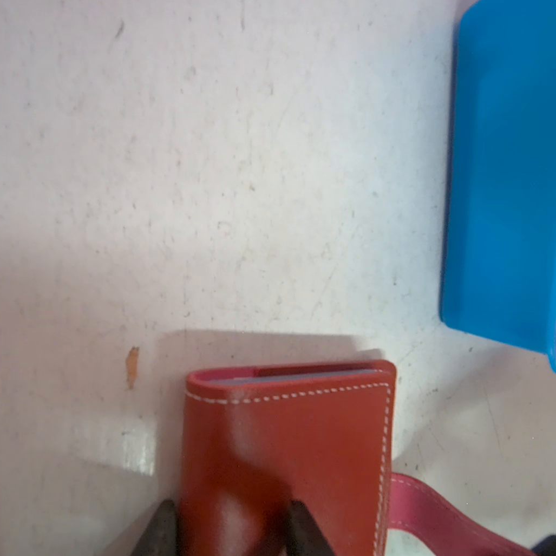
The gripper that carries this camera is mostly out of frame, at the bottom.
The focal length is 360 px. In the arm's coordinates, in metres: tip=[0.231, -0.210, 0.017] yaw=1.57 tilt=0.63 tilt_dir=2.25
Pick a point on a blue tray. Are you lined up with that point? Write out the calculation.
Blue tray: at (521, 38)
Going straight down, the gripper lands at: (227, 528)
Error right in the image ≈ 0.098 m
Error up in the image ≈ 0.131 m
Image right, in the arm's axes = (cos(yaw), sin(yaw)) = (cos(1.57), sin(1.57)) = (0.001, 1.000)
Image up, in the arm's axes = (-sin(yaw), cos(yaw)) = (-1.000, 0.001)
Move = error right × image right + error up × image up = 0.098 × (0.001, 1.000) + 0.131 × (-1.000, 0.001) = (-0.131, 0.098) m
New position = tip + move = (0.231, -0.210) + (-0.131, 0.098) = (0.100, -0.112) m
Distance to move = √((-0.131)² + 0.098²) = 0.164 m
Lined up (within 0.02 m)? 0.164 ≥ 0.02, so no
